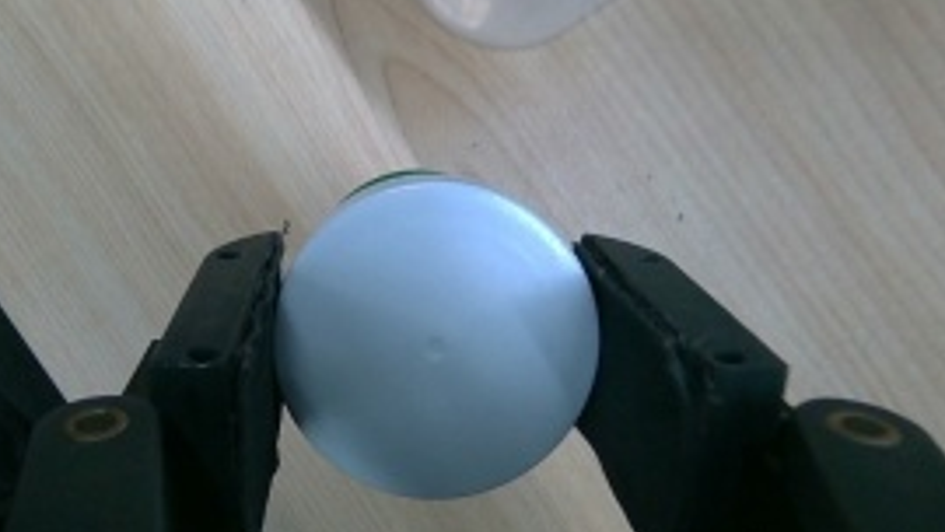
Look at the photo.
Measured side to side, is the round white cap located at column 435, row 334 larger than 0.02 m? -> Yes
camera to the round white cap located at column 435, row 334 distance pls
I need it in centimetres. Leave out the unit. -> 8.6
